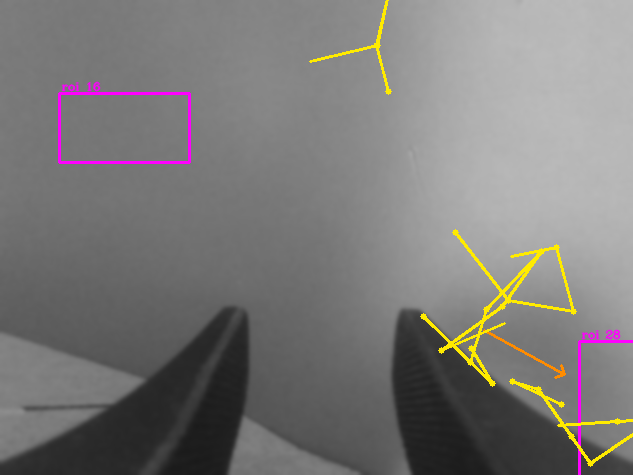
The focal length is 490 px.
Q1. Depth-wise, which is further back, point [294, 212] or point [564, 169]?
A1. point [294, 212]

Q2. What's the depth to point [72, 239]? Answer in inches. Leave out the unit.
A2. 14

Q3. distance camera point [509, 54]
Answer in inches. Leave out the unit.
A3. 9

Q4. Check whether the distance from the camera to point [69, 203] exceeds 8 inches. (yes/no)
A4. Yes.

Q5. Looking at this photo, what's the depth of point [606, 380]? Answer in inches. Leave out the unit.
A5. 8

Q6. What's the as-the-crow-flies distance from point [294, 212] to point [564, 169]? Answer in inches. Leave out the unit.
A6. 5

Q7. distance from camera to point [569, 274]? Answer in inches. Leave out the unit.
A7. 8

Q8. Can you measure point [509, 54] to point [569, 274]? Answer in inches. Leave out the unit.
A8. 4

